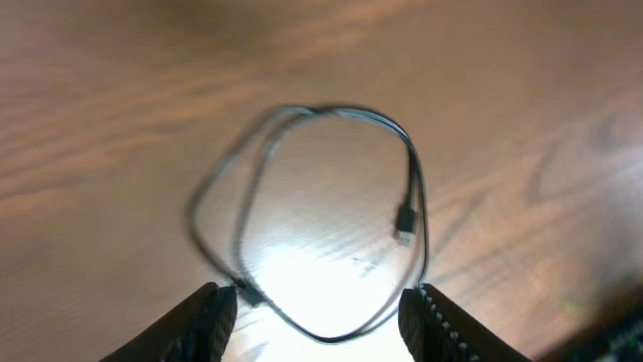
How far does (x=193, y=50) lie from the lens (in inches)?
10.43

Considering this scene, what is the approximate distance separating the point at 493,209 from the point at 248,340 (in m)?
0.26

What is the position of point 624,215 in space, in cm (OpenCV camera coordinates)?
(31.9, 3.6, 35.5)

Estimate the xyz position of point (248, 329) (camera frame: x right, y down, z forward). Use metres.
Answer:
(-0.064, 0.130, 0.295)

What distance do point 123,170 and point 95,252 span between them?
0.230 feet

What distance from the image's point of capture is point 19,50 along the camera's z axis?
0.24 metres

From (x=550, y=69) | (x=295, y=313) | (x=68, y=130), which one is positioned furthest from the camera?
(x=550, y=69)

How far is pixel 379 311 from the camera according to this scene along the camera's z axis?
12.45 inches

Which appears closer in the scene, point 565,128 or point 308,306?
point 308,306

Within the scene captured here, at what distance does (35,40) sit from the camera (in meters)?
0.24

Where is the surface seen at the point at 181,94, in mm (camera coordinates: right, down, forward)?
(-110, -68, 266)

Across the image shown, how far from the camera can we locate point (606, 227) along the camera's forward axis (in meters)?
0.35

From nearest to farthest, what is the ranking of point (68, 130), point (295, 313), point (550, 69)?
point (68, 130)
point (295, 313)
point (550, 69)

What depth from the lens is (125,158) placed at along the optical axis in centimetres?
26.4

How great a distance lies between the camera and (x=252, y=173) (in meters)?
0.28

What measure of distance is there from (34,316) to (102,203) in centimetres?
10.4

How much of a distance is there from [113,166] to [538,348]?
17.44 inches

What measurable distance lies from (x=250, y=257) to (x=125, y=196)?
111mm

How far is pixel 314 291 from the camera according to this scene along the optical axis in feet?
0.99

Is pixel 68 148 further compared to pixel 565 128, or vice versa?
pixel 565 128

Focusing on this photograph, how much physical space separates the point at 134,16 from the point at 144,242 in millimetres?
176

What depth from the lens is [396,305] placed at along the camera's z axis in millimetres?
318

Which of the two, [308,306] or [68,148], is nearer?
[68,148]
